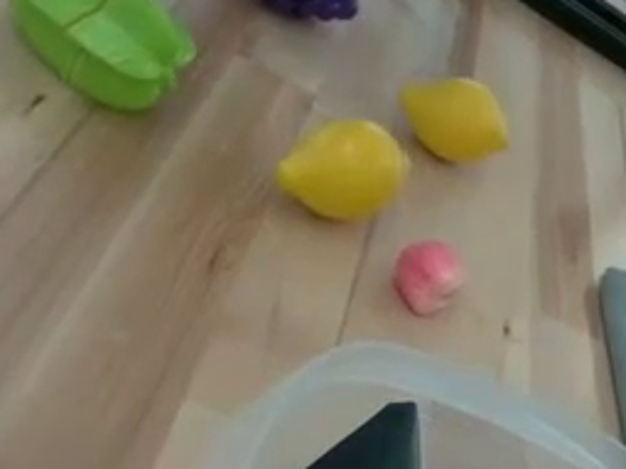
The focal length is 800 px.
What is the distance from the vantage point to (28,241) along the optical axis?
0.914 ft

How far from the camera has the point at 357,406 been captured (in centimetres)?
27.1

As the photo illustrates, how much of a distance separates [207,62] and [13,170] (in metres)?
0.125

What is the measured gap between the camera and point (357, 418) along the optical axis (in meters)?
0.271

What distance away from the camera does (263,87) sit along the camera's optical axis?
0.402 m

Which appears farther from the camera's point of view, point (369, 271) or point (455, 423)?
point (369, 271)

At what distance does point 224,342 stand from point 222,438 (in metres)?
0.038

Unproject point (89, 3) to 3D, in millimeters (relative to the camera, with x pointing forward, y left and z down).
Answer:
(323, 81, -85)

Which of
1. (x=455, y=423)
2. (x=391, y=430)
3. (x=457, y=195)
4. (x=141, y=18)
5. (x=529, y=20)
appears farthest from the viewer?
(x=529, y=20)

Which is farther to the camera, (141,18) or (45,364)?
(141,18)

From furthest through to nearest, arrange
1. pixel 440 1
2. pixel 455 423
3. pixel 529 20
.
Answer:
pixel 529 20, pixel 440 1, pixel 455 423

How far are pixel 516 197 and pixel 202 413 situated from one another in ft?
0.814

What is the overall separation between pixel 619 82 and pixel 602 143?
12.6 cm

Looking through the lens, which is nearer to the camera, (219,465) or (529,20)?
(219,465)

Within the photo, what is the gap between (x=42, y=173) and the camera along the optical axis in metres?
0.303

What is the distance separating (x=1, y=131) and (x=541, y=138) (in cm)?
32.5

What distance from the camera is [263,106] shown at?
1.282ft

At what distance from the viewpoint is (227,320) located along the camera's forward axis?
0.291 m

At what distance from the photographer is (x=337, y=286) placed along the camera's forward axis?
32.8 centimetres

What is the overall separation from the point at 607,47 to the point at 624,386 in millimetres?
399

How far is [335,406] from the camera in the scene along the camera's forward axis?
0.876ft

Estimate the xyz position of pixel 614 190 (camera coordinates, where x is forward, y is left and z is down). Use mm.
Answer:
(504, -199, -30)

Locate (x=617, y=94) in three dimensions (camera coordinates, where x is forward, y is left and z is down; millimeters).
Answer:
(623, -247, -114)
